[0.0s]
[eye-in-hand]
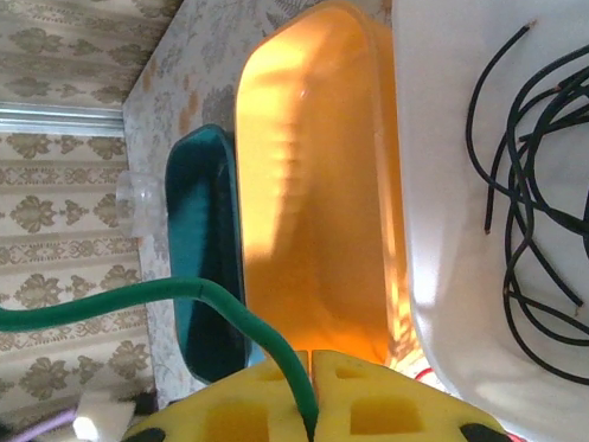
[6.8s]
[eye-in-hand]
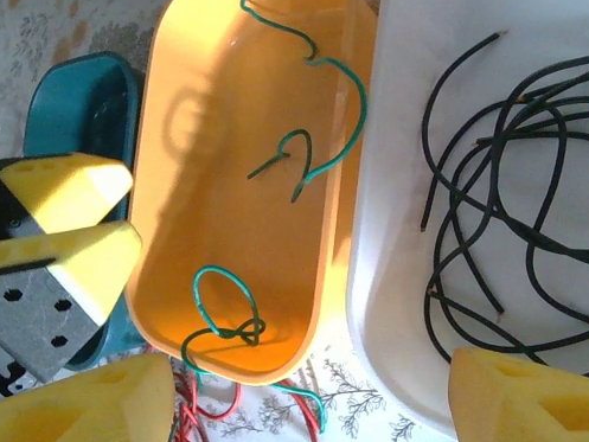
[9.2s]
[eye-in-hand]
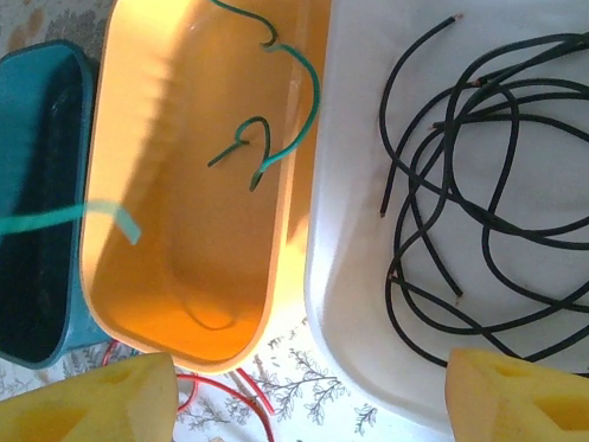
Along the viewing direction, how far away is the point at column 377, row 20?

22.9 centimetres

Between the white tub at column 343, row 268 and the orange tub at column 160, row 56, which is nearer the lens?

the white tub

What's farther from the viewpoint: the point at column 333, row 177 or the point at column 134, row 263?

the point at column 134, row 263

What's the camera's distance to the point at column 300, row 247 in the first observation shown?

40.1 centimetres

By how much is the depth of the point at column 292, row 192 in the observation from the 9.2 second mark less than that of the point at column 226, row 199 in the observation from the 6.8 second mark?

13.2 centimetres

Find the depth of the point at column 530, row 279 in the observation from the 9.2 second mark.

21.7 centimetres

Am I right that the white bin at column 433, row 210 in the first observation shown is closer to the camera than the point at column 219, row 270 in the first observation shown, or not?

yes

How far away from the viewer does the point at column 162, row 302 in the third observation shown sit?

33.5 centimetres

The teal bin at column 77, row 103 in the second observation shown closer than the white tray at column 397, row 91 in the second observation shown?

no

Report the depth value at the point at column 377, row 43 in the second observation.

21.1 centimetres

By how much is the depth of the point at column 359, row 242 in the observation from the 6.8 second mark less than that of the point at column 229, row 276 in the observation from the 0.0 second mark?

32.2 centimetres

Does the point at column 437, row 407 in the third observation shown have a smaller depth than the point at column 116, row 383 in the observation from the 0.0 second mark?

yes

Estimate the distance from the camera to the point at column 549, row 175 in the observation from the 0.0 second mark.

23.4 centimetres

